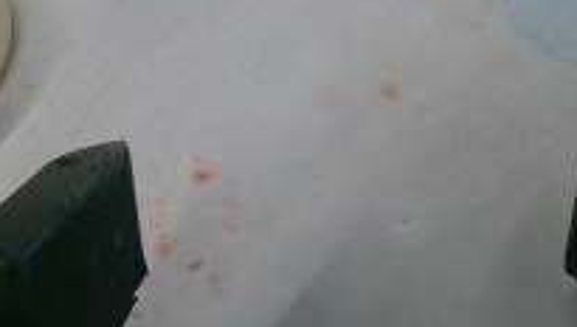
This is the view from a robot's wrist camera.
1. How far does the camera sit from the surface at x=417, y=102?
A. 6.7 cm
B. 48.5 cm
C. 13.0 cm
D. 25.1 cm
C. 13.0 cm
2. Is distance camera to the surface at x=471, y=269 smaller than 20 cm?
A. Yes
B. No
A. Yes
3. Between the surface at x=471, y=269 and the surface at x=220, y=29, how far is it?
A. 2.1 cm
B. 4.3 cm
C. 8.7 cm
C. 8.7 cm
